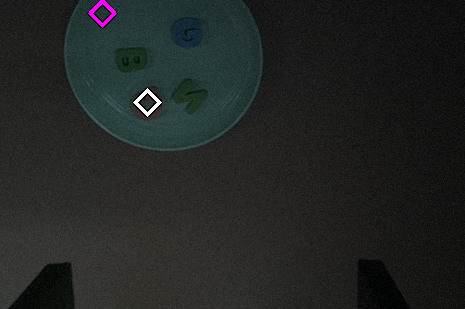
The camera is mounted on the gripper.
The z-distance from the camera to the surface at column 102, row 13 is 48.5 cm.
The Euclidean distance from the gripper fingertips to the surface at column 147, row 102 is 37.0 cm.
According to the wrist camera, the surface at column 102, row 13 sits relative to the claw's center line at 10.3 cm up.
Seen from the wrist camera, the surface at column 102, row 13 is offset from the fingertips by 13.2 cm to the left.
